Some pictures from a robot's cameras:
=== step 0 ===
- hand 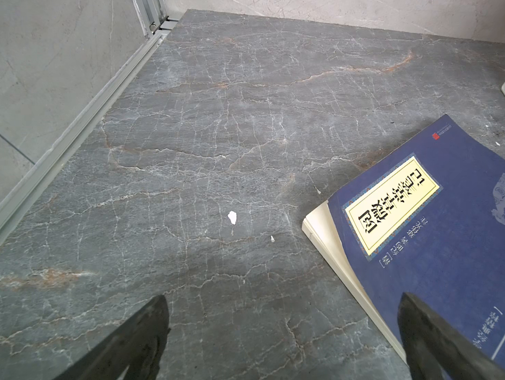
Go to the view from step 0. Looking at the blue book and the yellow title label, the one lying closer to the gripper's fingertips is the yellow title label.
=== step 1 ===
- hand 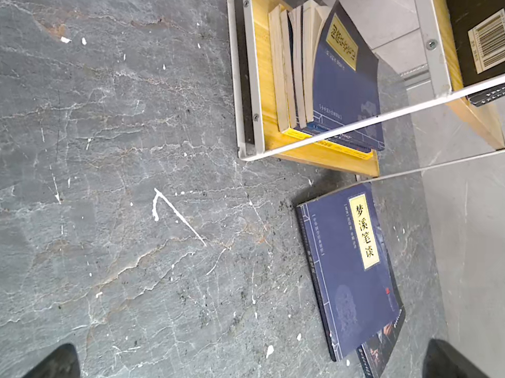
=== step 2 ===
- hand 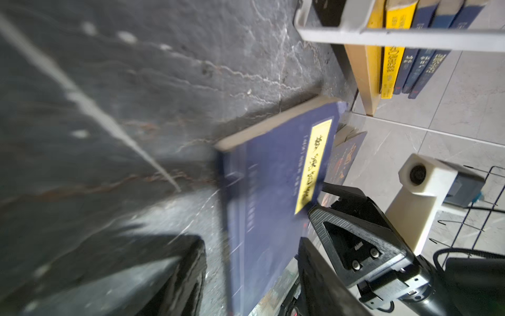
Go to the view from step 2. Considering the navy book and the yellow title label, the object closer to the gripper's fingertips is the navy book.
